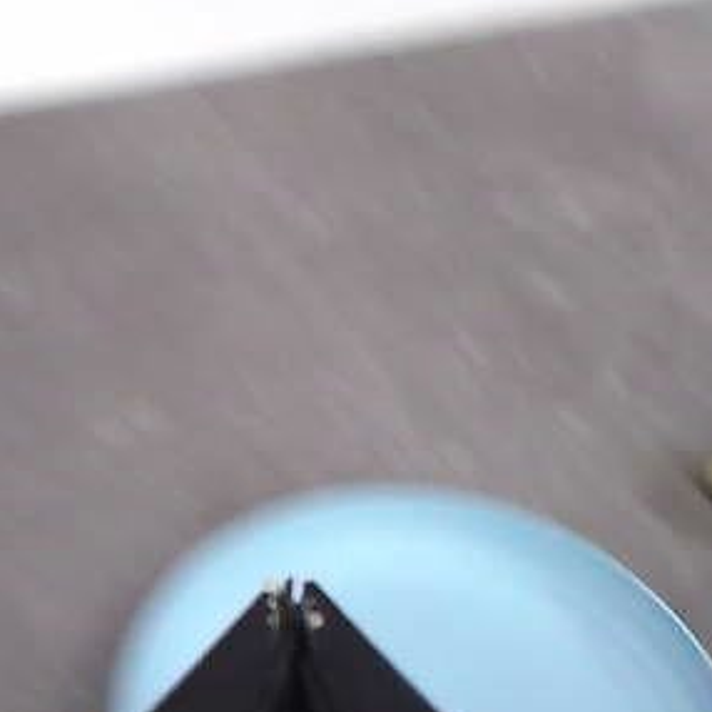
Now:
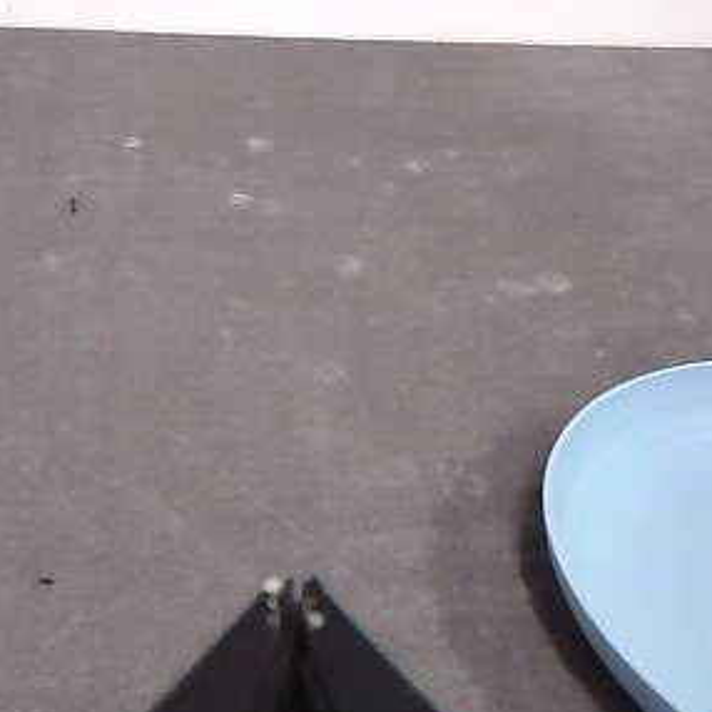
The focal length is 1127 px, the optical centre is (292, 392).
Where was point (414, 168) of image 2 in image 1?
[8, 290]
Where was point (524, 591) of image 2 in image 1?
out of view
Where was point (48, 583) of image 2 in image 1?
out of view
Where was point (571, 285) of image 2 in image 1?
[159, 414]
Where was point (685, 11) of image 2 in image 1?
[258, 34]
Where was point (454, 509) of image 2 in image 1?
out of view
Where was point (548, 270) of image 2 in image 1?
[140, 400]
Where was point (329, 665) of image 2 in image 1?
on the gripper
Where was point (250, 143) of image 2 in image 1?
out of view
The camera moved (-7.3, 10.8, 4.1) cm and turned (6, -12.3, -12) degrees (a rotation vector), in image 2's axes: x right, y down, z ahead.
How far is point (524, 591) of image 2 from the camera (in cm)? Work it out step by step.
In image 1: out of view, so can't triangulate
Estimated depth ≈ 31.1 cm
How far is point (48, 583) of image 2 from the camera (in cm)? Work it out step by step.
In image 1: out of view, so can't triangulate
Estimated depth ≈ 30.1 cm
